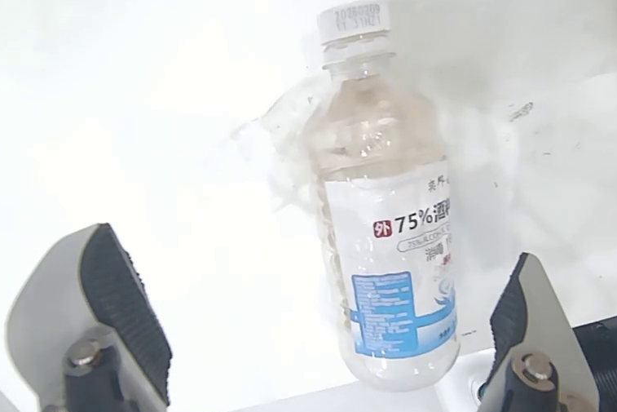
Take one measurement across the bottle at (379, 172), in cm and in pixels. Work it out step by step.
Physical span ≈ 17.6 cm
Edges: (350, 4), (416, 387)
Span in the image = √((416 − 350)² + (387 − 4)²) = 389 px
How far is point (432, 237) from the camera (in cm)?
17.1
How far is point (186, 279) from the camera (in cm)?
25.2
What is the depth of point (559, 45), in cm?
18.2
